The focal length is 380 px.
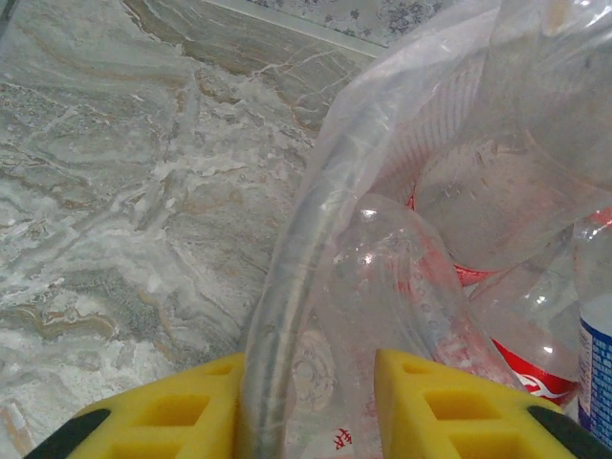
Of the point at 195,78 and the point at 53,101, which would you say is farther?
the point at 195,78

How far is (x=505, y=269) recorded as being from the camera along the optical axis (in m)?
0.22

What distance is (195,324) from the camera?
12.84 inches

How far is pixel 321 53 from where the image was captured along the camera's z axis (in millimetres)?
446

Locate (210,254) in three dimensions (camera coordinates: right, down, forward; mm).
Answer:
(-92, 23, 346)

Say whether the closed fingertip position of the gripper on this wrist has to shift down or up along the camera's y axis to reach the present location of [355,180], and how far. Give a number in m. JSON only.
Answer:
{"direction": "up", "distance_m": 0.047}

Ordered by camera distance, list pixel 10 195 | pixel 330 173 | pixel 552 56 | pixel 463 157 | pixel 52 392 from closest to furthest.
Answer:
pixel 330 173, pixel 552 56, pixel 463 157, pixel 52 392, pixel 10 195

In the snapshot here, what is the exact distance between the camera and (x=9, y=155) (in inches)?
12.58

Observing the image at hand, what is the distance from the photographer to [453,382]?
71 millimetres

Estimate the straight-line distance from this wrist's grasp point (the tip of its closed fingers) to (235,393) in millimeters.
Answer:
29

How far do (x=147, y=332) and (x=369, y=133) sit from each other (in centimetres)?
28.9

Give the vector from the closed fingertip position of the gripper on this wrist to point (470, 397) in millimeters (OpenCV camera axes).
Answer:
(28, -4, -24)

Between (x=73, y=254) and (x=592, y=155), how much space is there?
36.0 cm

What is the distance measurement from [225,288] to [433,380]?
0.948 ft

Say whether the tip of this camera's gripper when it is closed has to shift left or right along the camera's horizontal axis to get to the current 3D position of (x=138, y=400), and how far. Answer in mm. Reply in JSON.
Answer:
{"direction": "left", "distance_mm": 32}

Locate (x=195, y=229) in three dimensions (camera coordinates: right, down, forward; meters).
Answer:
(-0.107, 0.000, 0.348)

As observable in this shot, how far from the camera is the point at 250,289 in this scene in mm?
348

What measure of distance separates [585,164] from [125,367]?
0.34m

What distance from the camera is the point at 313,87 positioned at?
429mm

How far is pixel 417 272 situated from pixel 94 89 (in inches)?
13.53

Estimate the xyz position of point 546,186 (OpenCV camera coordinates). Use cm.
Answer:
(11.4, -2.1, 18.0)

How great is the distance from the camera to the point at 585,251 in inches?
7.47

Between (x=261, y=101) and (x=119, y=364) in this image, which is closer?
(x=119, y=364)

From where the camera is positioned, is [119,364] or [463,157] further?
[119,364]

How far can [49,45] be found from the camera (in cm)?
35.5

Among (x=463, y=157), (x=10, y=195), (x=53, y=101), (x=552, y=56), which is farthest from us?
(x=53, y=101)

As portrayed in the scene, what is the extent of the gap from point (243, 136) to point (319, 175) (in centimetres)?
31.8
